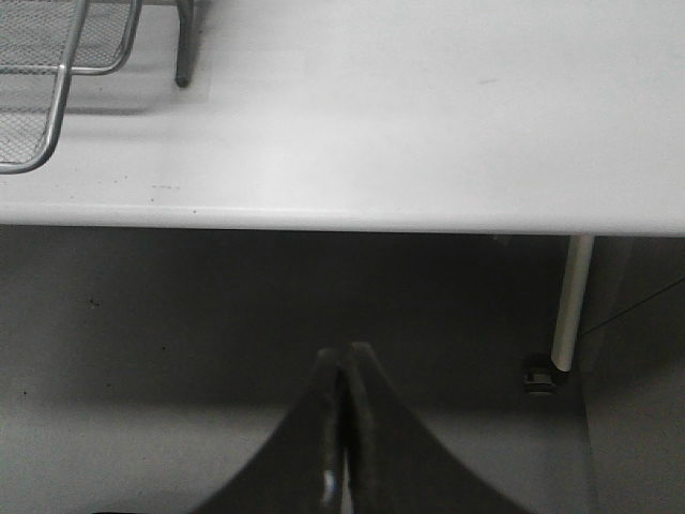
In the real scene, the spot at pixel x=548, y=424 and the spot at pixel x=591, y=336 are separated by 208 millimetres, point to point.
The spot at pixel x=591, y=336 is at a depth of 971 millimetres.
The spot at pixel x=470, y=352 has a depth from the camera of 1108 millimetres.
In the real scene, the spot at pixel x=562, y=386 and the spot at pixel x=470, y=352 are separated by 191 millimetres, point to point.
The spot at pixel x=434, y=183 is at a depth of 387 millimetres.
